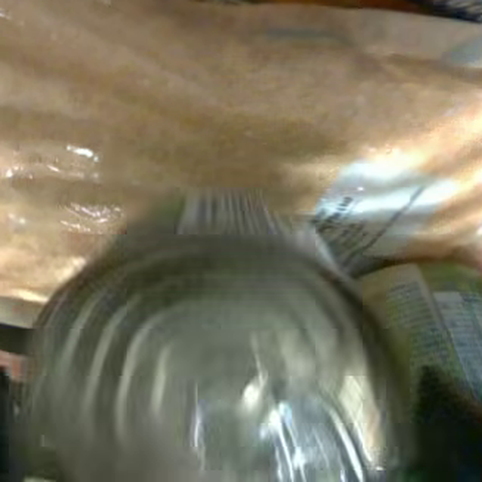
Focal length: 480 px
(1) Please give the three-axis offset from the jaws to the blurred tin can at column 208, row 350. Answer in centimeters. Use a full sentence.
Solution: Your fingertips get to the blurred tin can at column 208, row 350 if you move the hand 0.1cm left, 2.1cm up and 1.3cm back.
